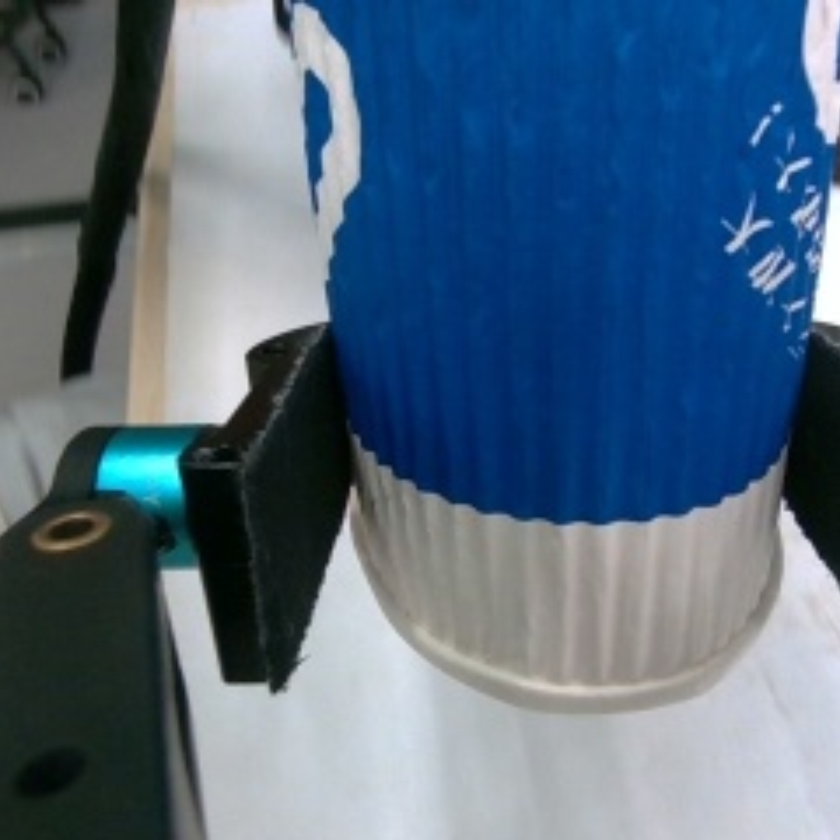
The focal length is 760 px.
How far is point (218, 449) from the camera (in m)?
0.075
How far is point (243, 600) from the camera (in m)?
0.077
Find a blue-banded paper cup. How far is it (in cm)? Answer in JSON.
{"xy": [572, 148], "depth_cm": 6.6}
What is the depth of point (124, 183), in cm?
34.2
